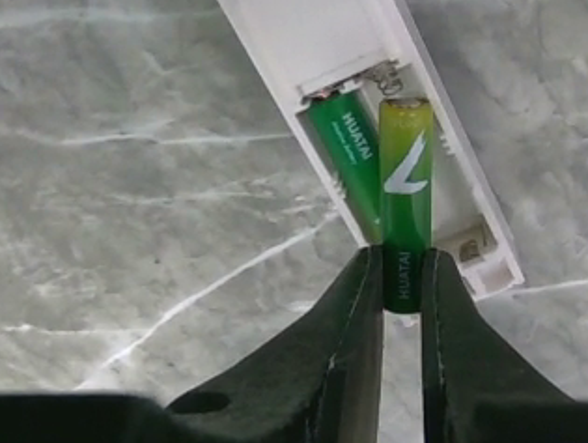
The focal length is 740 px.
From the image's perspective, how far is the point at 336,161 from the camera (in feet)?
0.476

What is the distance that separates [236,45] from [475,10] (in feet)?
0.170

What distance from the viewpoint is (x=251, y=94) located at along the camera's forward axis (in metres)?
0.166

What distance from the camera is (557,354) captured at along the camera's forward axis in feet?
0.272

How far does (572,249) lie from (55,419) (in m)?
0.154

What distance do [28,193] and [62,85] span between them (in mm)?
30

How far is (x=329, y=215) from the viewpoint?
0.180m

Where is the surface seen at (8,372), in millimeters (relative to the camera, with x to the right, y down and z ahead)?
(-75, 40, 217)

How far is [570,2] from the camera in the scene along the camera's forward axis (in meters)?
0.146

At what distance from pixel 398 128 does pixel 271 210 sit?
0.055m

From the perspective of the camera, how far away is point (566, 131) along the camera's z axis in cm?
16.2

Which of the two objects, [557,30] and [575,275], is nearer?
[557,30]

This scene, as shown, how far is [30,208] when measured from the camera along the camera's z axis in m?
0.188

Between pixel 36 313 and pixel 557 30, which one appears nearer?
pixel 557 30

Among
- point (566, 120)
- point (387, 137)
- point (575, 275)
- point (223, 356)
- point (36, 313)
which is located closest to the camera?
point (223, 356)

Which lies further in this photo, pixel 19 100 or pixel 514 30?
pixel 19 100

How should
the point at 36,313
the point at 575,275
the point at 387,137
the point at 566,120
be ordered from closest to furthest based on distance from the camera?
the point at 387,137 → the point at 566,120 → the point at 575,275 → the point at 36,313

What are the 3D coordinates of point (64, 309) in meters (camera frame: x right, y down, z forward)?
(-0.058, 0.022, 0.203)

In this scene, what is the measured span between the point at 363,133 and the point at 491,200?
0.111 ft

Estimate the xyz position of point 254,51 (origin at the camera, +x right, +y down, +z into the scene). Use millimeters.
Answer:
(-7, -31, 135)

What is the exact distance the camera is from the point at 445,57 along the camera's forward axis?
0.511ft

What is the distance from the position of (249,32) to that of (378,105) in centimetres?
2.7

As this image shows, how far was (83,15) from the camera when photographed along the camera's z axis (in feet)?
0.529
